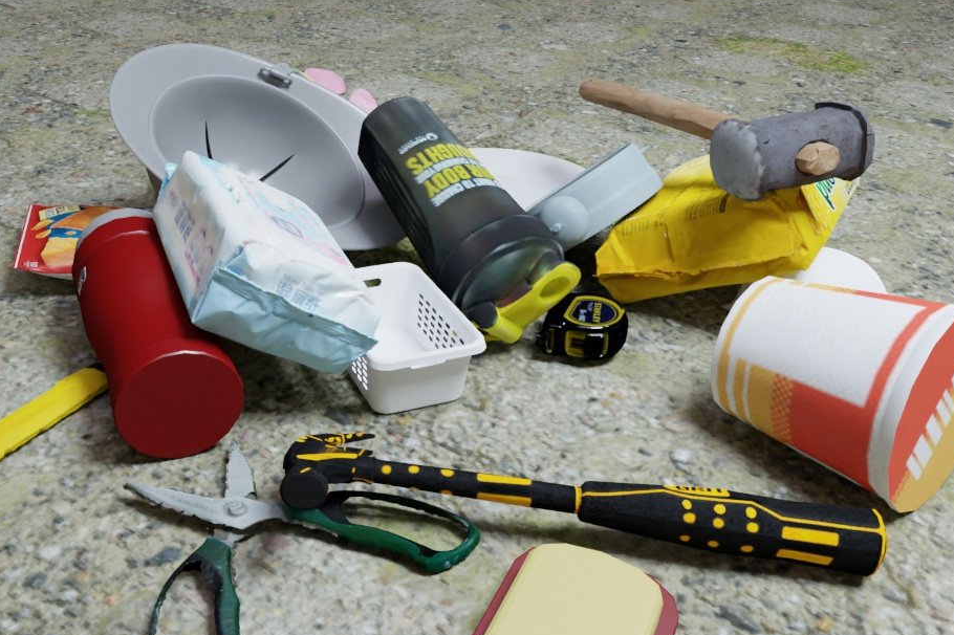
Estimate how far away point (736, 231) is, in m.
0.752
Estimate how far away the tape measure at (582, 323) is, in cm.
69.8
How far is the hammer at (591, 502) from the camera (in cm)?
52.1
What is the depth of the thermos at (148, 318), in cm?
64.0
